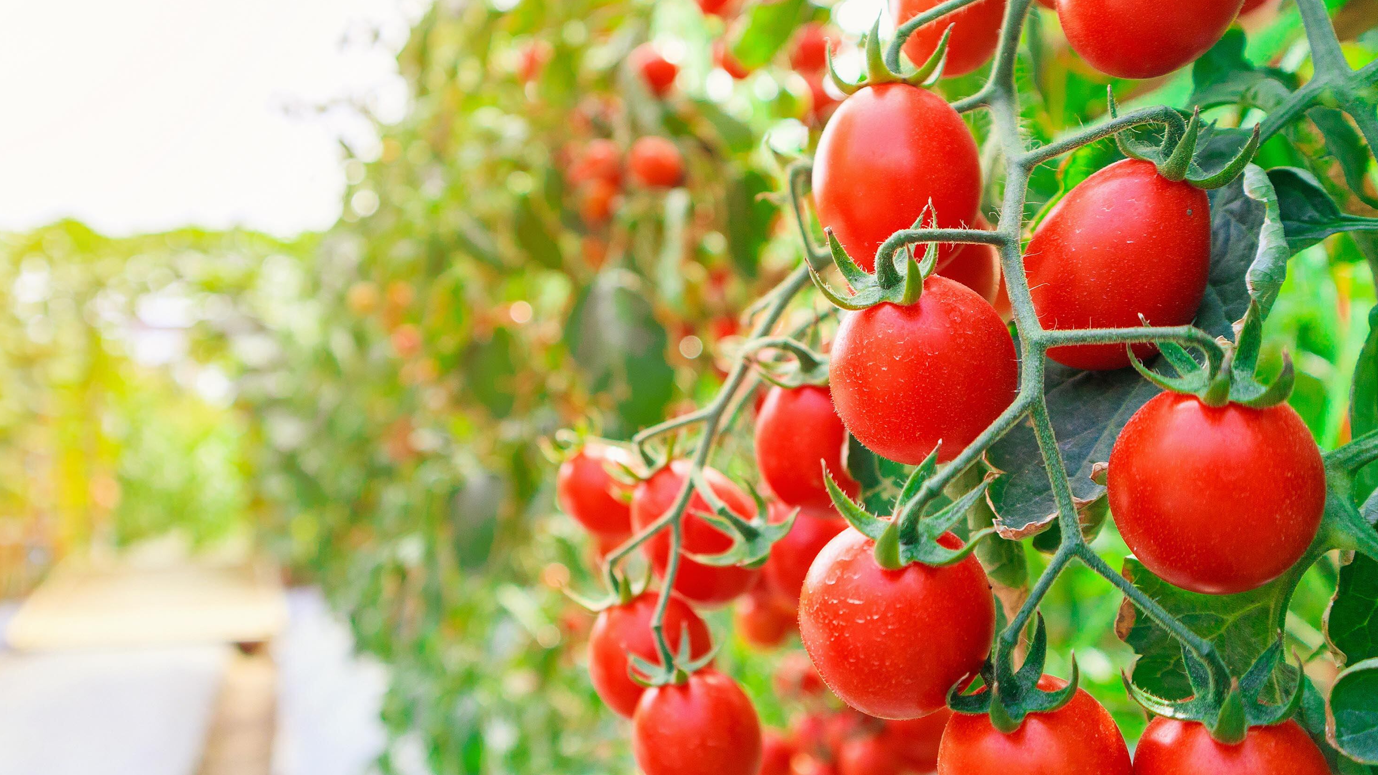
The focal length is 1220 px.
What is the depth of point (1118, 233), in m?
0.172
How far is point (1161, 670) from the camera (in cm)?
19.8
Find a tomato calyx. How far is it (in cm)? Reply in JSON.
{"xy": [1227, 695], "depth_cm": 16.8}
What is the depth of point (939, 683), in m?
0.182
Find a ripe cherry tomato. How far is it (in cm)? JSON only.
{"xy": [1216, 491], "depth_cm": 15.5}
